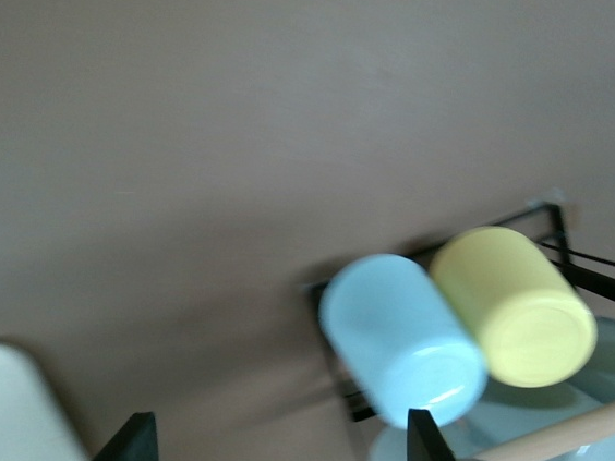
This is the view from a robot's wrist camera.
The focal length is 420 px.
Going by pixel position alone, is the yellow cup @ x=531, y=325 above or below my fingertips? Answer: above
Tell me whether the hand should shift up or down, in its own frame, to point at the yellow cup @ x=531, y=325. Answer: up
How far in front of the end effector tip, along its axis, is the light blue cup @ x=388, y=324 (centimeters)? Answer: 6.5 cm
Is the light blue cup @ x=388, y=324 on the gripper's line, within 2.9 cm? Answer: no
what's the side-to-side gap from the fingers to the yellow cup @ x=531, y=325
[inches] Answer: right 4.7 in
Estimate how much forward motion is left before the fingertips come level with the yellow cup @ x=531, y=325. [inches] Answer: 1.8 in
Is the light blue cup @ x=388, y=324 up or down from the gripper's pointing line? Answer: up
